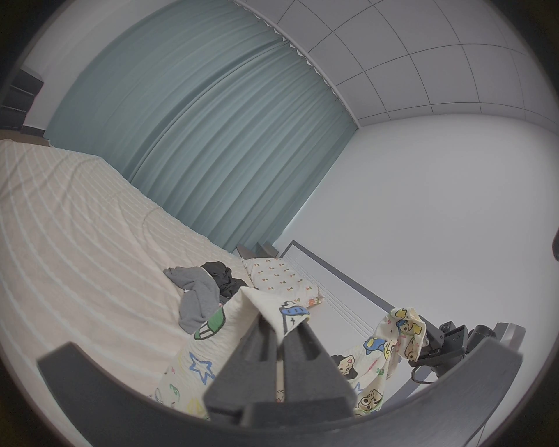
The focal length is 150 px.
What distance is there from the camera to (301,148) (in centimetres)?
170.6

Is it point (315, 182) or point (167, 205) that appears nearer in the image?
point (167, 205)

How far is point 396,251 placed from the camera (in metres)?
0.771

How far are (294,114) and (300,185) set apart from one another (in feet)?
2.862

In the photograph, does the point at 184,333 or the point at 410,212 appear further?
the point at 410,212

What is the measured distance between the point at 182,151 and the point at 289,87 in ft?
4.683

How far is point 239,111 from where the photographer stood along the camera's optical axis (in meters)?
1.305

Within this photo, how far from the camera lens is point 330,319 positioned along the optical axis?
0.787 meters

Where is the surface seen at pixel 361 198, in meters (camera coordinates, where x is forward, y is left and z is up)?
(1.243, -0.744, 0.220)

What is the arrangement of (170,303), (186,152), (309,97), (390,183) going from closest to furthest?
(170,303) → (390,183) → (186,152) → (309,97)

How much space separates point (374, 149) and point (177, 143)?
6.884 ft

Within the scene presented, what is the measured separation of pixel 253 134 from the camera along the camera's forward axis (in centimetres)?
143.3

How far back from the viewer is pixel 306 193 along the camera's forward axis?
1893mm

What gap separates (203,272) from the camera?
591mm

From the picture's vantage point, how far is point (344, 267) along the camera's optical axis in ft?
3.211

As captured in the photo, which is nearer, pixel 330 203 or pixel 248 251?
pixel 330 203

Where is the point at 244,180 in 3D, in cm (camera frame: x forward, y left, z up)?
(152.3, 35.3, 44.1)

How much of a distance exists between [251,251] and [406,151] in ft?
6.587

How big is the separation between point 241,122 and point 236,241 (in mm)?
1312

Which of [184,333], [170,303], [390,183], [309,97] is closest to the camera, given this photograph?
[184,333]

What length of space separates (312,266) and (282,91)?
190.7 cm

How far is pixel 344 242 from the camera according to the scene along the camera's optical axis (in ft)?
3.659

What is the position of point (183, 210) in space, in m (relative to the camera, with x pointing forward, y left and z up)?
(1.342, 0.933, 0.118)
